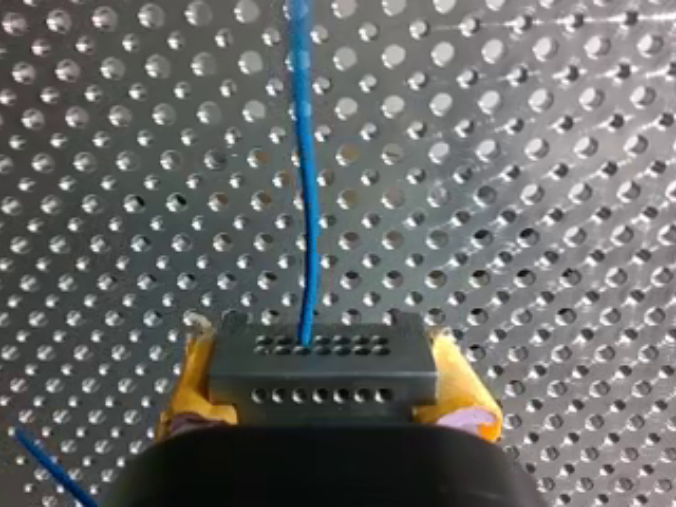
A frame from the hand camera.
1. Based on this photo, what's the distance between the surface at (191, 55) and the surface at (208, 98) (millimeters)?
18 millimeters
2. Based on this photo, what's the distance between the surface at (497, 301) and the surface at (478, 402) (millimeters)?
199 millimeters
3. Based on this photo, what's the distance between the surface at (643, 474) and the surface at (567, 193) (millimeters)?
163 millimeters
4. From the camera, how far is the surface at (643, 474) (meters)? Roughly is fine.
0.34 meters
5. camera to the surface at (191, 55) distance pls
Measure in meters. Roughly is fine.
0.27 meters
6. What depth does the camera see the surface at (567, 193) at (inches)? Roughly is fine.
11 inches
